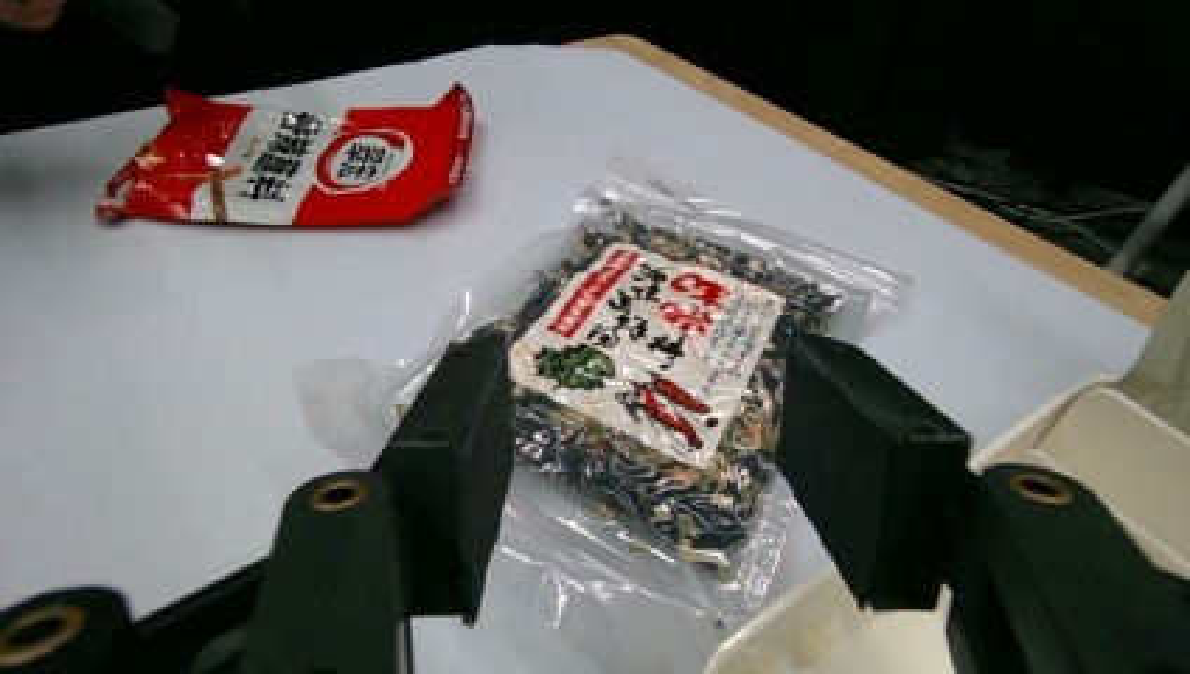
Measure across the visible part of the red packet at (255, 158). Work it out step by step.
Actual size ≈ 20.0 cm
Edges: (129, 161), (466, 154)
Size in pixels = √((466 - 129)² + (161 - 154)²) = 337 px
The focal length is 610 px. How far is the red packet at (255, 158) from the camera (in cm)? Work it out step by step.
Distance from the camera = focal length × actual size / size in pixels = 610 × 20.0 / 337 = 36.2 cm
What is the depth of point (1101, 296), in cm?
37.7
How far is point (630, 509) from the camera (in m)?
0.225
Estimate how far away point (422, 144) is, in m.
0.428
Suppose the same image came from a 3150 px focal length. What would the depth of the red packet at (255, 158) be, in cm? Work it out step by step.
Distance from the camera = focal length × actual size / size in pixels = 3150 × 20.0 / 337 = 186.9 cm
